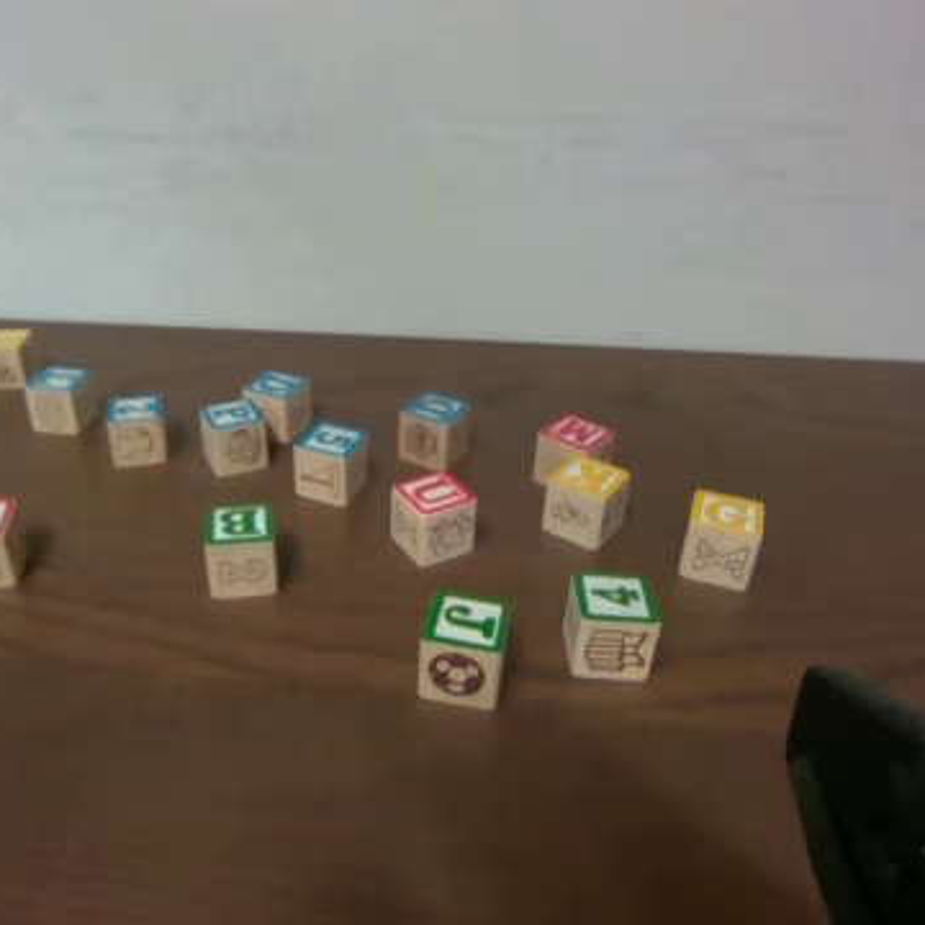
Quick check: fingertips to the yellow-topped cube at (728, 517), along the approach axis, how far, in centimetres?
25.5
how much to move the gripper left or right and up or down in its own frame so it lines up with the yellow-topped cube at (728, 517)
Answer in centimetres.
right by 16.8, down by 10.6
